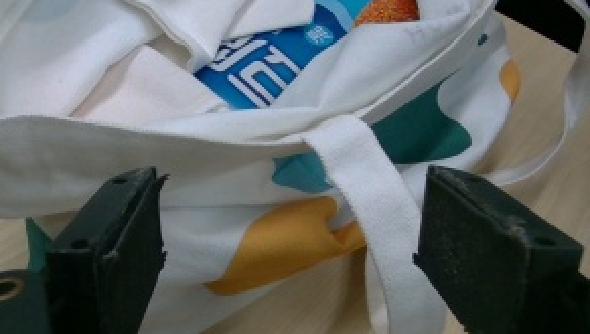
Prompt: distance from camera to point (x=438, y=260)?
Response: 3.8 in

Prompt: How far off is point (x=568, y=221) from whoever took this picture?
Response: 13.2 in

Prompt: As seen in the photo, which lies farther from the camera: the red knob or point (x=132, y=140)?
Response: I can't see the red knob here.

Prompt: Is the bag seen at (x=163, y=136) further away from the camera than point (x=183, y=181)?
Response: nope

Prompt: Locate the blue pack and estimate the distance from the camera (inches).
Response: (x=284, y=53), 9.5 in

